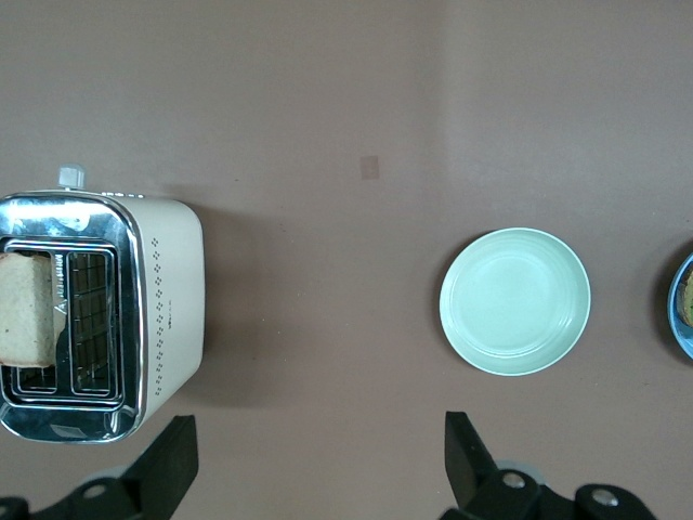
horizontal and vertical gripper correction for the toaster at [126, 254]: Left by 19.9 cm / up by 5.2 cm.
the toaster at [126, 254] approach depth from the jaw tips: 23.0 cm.
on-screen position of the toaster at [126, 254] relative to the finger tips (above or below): Above.
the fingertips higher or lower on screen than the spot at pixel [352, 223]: Lower.
